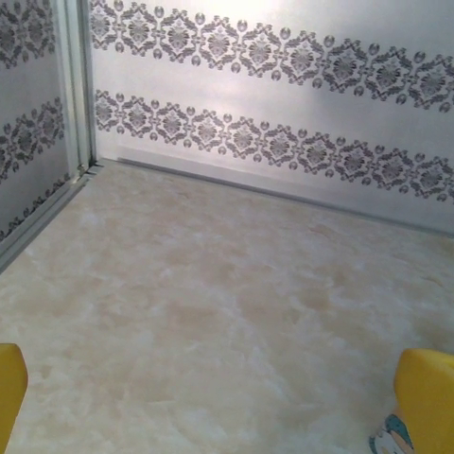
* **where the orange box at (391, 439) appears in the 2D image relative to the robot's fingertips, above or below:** below
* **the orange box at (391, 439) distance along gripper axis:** 11.8 centimetres
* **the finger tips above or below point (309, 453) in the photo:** above
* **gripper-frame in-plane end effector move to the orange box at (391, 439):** 14.2 centimetres right, 20.1 centimetres down
